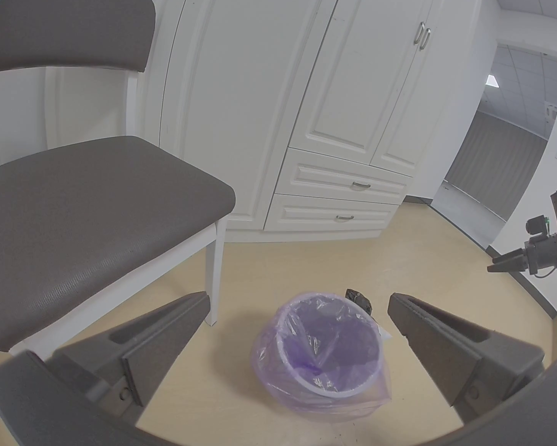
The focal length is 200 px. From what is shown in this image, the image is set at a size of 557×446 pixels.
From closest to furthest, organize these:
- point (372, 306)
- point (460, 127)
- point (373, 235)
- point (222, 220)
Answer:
point (222, 220) < point (372, 306) < point (373, 235) < point (460, 127)

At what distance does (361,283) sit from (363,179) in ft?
1.548

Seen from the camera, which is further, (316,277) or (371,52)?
(316,277)

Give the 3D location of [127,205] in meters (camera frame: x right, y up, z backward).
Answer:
(-0.191, 0.017, -0.217)

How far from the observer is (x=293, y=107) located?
1.803 ft

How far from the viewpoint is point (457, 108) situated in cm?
134.0

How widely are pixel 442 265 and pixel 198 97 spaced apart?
64.48 inches

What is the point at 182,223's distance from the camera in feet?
0.757

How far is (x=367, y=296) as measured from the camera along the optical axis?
2.554 ft

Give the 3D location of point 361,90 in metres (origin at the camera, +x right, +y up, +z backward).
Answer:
(0.287, 0.459, -0.561)

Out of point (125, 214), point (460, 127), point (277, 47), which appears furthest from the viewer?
point (460, 127)

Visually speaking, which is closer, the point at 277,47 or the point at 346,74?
the point at 277,47

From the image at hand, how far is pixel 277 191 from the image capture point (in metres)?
0.738

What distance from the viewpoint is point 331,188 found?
2.624 feet

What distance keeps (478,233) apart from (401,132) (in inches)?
98.31

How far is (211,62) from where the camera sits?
40.9 centimetres

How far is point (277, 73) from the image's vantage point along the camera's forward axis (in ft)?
1.543

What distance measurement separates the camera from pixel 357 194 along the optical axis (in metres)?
0.869

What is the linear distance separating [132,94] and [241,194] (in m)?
0.456

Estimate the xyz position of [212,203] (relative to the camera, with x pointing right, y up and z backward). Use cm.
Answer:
(-9.5, 2.7, -27.7)

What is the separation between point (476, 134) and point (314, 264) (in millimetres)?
6025

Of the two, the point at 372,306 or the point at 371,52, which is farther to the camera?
the point at 372,306

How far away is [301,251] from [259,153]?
0.500m
